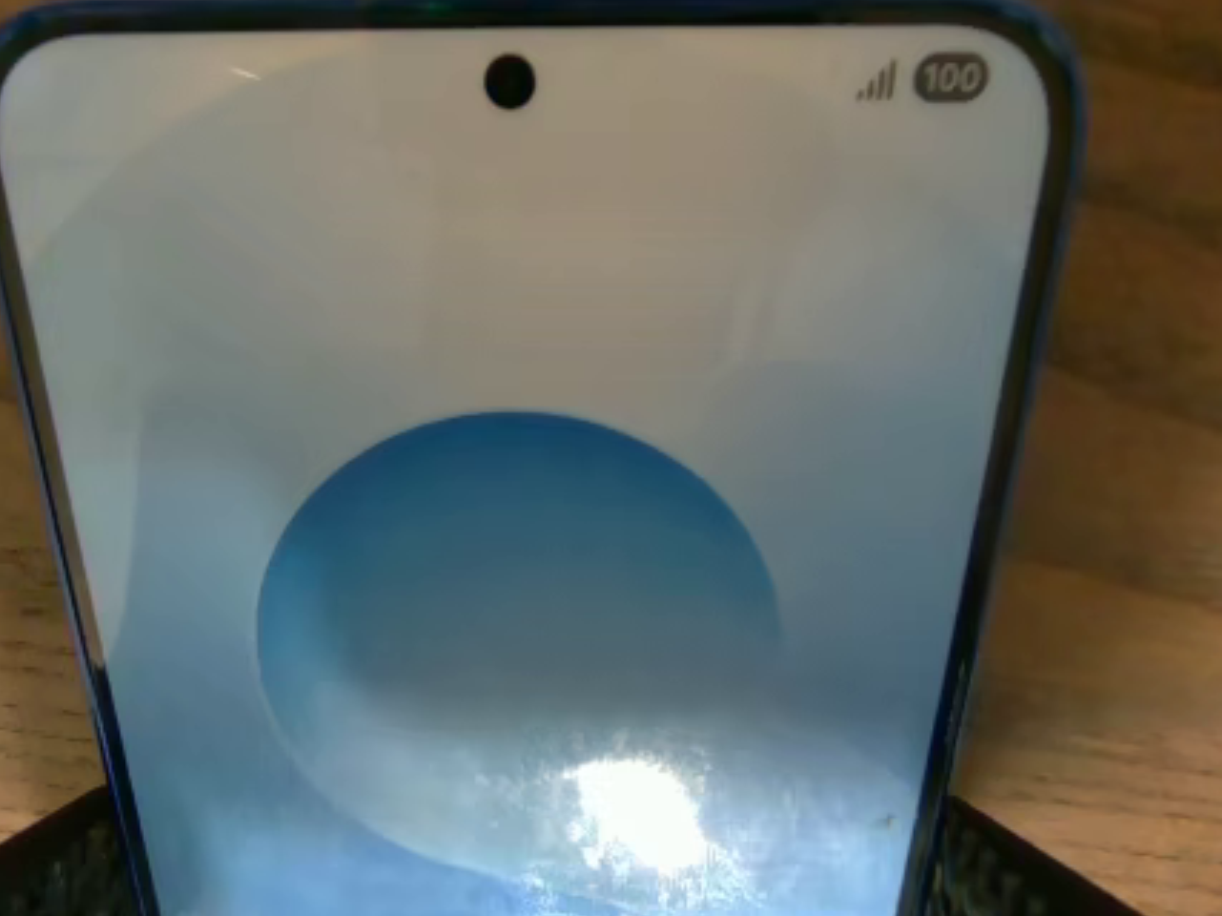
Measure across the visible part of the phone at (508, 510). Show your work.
Physical span ~ 7.7 cm
Edges: (50, 510), (1000, 510)
Apparent span = 1000 - 50 = 950 px
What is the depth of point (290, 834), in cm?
8.7
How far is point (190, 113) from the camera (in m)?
0.063
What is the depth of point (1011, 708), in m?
0.090
